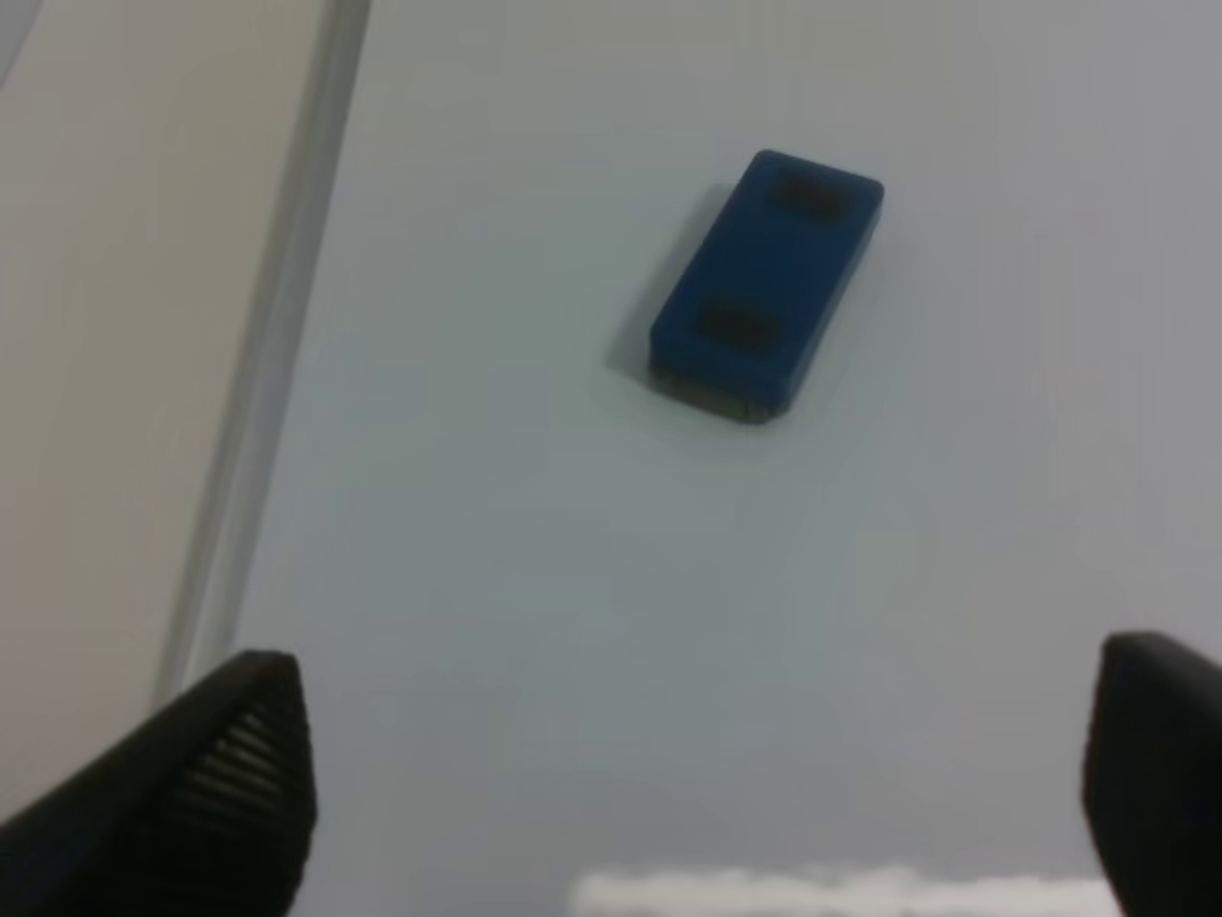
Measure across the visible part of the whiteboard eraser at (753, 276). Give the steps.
True size ≈ 5.1 cm
Opposite edges: (697, 250), (830, 313)
Apparent size = √((830 − 697)² + (313 − 250)²) = 147 px
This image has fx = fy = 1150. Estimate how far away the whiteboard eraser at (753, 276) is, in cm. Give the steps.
Distance from the camera = focal length × true size ÷ apparent size = 1150 × 5.1 ÷ 147 = 39.9 cm
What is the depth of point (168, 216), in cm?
45.9
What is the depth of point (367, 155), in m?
0.469
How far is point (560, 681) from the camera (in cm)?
35.2
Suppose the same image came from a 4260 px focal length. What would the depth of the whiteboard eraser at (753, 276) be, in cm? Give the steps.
Distance from the camera = focal length × true size ÷ apparent size = 4260 × 5.1 ÷ 147 = 147.8 cm
